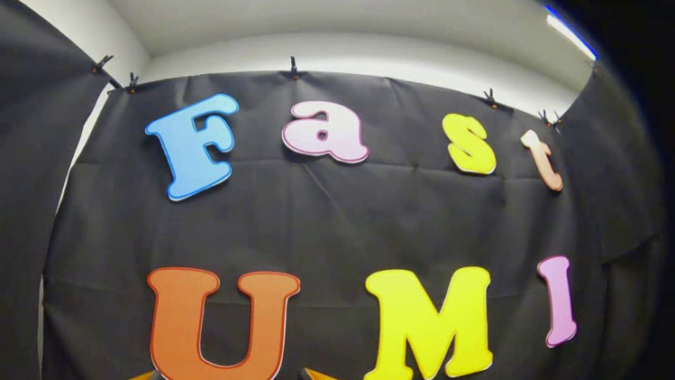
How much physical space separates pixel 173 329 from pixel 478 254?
68.5 cm

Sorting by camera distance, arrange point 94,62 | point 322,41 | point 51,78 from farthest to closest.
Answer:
1. point 322,41
2. point 94,62
3. point 51,78

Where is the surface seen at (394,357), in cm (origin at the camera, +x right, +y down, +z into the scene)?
(13.8, 34.8, 46.6)

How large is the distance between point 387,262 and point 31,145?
834 millimetres

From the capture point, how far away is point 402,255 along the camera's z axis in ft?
1.93

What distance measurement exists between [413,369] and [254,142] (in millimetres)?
678

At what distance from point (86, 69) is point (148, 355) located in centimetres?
88.2

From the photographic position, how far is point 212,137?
2.152ft

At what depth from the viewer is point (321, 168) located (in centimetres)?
67.2

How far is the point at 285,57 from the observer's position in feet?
3.90

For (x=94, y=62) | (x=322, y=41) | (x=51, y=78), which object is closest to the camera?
(x=51, y=78)

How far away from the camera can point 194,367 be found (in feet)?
1.20

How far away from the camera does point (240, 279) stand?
49.0 centimetres

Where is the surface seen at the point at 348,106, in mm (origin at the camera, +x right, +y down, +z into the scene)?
(45, -268, 800)

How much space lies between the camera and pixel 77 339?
1.003ft

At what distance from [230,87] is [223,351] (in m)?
0.78

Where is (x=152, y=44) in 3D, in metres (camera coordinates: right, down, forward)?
(-0.924, -1.044, 1.231)

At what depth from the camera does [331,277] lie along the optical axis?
535 millimetres

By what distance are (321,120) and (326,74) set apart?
22.2 cm

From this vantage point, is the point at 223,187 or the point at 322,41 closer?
the point at 223,187

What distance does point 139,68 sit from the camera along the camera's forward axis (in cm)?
116.4

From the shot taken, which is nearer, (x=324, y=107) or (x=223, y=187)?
(x=223, y=187)

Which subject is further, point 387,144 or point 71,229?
point 387,144
